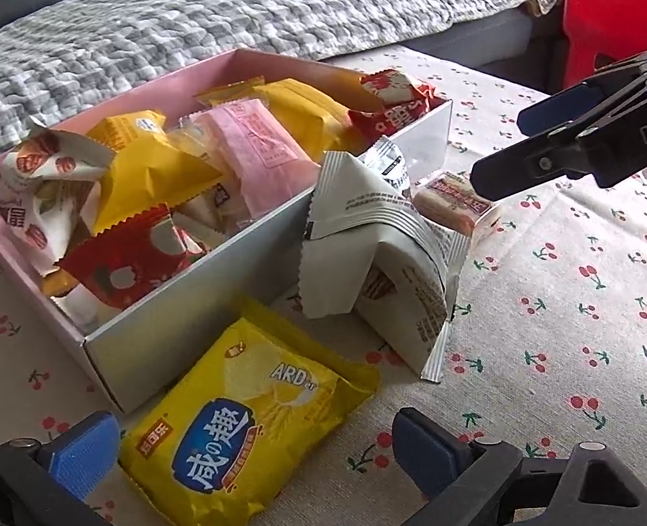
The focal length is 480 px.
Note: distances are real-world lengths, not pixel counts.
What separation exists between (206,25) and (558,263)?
356 mm

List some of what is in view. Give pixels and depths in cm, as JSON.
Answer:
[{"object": "yellow cracker packet", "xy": [242, 435], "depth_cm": 14.1}]

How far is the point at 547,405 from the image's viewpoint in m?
0.173

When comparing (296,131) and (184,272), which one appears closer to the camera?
(184,272)

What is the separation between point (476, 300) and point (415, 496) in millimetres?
99

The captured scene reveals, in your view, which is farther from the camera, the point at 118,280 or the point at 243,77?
the point at 243,77

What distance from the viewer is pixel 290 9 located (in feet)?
1.464

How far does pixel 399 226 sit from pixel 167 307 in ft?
0.286

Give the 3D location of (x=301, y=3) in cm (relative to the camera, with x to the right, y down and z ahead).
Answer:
(-1.6, -27.6, 45.6)

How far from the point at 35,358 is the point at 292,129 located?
0.191 metres

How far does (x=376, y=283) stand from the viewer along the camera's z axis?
19.1cm

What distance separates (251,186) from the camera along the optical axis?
0.217m

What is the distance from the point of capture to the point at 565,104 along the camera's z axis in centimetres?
22.5

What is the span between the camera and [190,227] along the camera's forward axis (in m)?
0.235

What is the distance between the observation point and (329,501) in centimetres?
15.0

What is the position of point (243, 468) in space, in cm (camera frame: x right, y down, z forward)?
(-2.4, 6.3, 13.7)

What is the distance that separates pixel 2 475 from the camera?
0.226 ft

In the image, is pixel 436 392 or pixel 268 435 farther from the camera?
pixel 436 392
